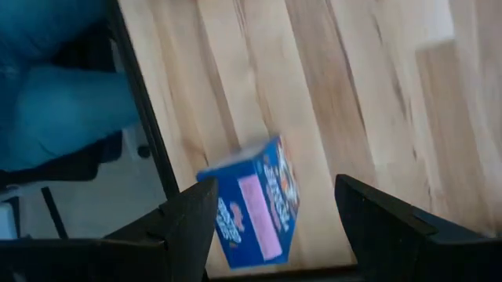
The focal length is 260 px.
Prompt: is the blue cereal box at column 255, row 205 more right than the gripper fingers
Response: No

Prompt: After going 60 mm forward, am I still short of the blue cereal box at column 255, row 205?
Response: No

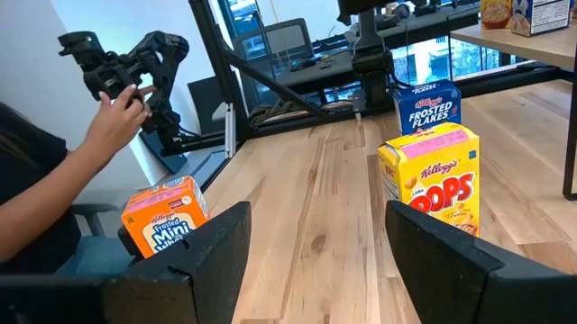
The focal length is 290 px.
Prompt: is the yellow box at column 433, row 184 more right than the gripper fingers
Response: Yes

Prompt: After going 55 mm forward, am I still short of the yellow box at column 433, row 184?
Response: Yes

